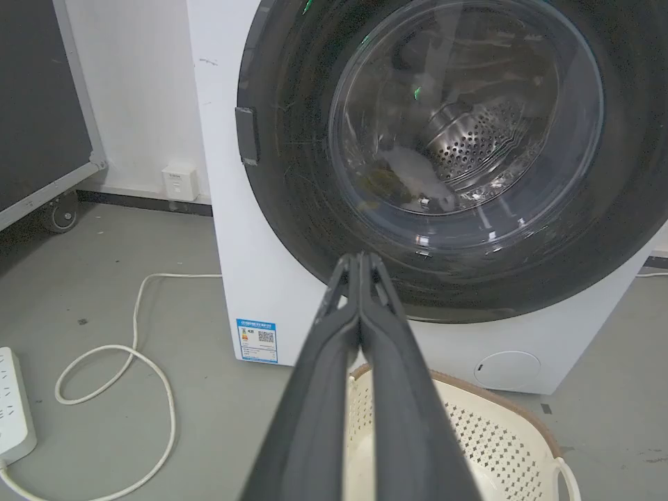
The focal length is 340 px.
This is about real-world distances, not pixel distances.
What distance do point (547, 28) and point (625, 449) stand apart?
0.71 m

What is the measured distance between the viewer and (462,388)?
0.50 metres

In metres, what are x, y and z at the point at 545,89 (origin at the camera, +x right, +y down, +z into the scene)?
(0.240, -0.184, 0.359)

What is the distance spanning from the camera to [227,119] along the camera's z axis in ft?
1.32

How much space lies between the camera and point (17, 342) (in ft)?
2.40

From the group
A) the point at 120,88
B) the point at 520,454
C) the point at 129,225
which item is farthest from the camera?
the point at 129,225

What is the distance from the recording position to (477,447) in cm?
52.3

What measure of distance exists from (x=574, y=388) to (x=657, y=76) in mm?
625

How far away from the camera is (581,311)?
19.34 inches

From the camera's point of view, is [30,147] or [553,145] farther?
[30,147]

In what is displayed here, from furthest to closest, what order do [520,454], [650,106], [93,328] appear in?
[93,328], [520,454], [650,106]

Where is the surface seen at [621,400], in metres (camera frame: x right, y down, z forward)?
(0.587, 0.310, 0.637)

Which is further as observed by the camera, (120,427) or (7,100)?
(7,100)

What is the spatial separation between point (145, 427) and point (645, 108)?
815 mm

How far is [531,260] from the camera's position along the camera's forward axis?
0.41 metres

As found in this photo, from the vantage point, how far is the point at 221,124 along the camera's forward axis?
0.41 m

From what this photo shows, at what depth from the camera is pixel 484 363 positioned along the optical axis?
0.59 m

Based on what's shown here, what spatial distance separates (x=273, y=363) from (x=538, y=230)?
1.689 ft

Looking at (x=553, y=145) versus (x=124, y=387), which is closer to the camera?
(x=553, y=145)

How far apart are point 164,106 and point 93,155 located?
29.1 cm

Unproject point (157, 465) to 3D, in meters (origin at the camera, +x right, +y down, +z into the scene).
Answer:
(-0.270, 0.330, 0.541)

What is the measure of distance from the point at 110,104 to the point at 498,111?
3.535ft

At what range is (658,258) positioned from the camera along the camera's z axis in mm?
982
